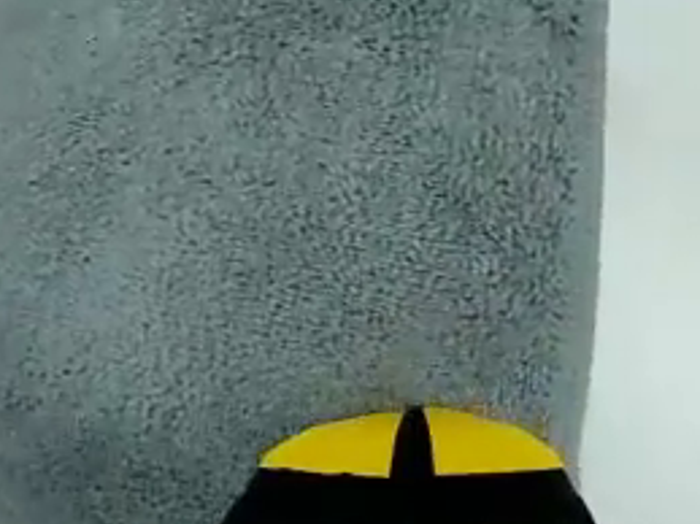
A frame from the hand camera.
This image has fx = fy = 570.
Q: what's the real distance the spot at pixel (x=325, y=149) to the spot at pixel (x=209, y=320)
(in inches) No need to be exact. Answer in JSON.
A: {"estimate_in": 2}
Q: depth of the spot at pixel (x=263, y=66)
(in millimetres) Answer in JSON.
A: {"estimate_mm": 132}
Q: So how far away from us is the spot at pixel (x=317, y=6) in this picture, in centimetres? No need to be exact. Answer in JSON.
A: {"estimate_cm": 13}
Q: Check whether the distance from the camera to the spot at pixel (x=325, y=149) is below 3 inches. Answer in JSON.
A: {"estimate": false}
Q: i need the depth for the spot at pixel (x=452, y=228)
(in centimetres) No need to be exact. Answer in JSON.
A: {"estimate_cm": 13}
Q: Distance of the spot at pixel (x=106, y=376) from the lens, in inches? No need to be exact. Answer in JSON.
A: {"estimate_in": 5}
